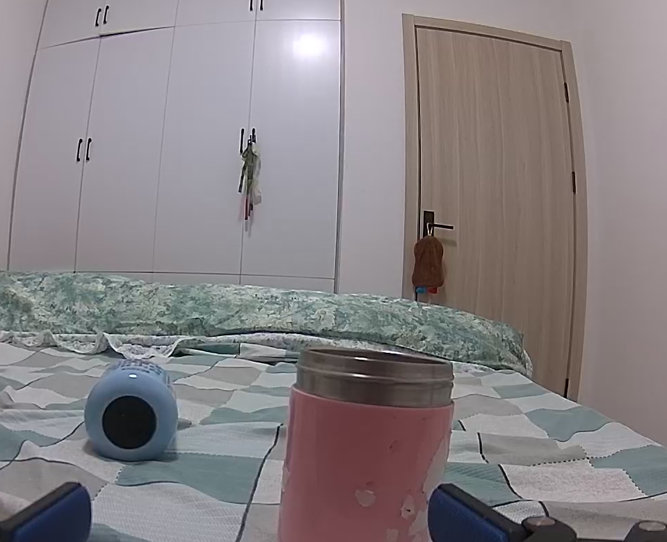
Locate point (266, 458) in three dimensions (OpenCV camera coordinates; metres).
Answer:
(-0.058, 0.165, 0.434)

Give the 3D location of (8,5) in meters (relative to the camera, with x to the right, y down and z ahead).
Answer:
(-1.707, -1.610, 2.214)

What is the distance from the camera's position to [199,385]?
0.761 m

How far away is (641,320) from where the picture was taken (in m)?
1.905

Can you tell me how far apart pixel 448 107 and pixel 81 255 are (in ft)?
6.562

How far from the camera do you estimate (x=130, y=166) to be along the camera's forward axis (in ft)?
8.106

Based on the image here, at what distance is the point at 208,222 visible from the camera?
7.995ft

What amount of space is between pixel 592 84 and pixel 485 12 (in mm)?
682

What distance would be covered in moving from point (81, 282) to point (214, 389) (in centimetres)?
86.0

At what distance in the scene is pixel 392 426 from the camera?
21.8 cm

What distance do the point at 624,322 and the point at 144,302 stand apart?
194.8cm

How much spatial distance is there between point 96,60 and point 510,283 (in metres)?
2.476

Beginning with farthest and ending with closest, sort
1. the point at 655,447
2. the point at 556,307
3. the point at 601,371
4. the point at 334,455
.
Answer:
1. the point at 556,307
2. the point at 601,371
3. the point at 655,447
4. the point at 334,455

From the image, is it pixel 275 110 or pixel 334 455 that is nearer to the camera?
pixel 334 455

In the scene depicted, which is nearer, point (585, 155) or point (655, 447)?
point (655, 447)

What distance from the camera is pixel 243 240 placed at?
2.429 meters

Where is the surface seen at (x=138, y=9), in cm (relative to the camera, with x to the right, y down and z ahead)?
(-103.7, -155.5, 255.4)

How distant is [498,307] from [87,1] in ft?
9.408

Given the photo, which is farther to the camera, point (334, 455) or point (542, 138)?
point (542, 138)

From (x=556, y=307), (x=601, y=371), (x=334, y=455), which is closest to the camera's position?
(x=334, y=455)

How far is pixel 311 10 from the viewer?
2531 millimetres

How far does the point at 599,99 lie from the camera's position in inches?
91.07

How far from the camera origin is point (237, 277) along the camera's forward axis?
2.415 meters
